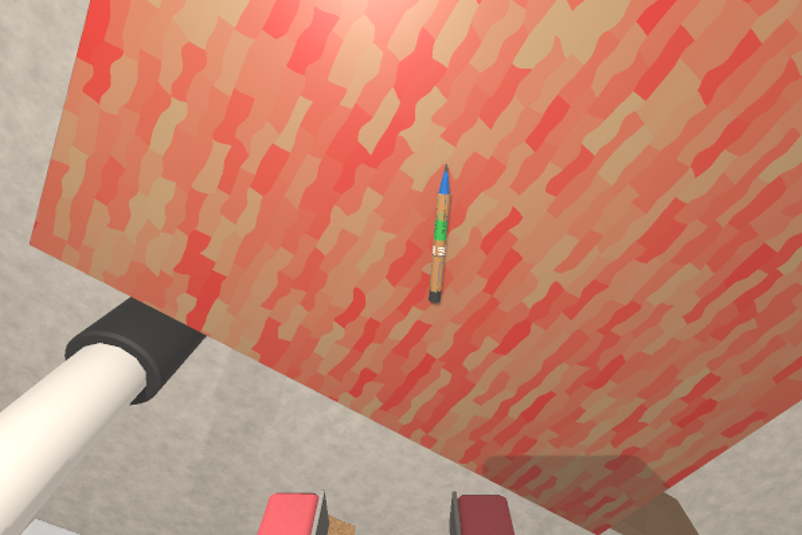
Robot: what's my move to the spot at <363, 82> in my own frame, on all axes? (Unit: cm) Leave out the unit. Count left and up and forward as positive.
[2.8, 9.8, 25.8]

Would the gripper have to move left or right to meet the pen?
right

Please estimate the fingertips' distance from the spot at <431, 368>. (Unit: cm) Leave out the unit.
29.6

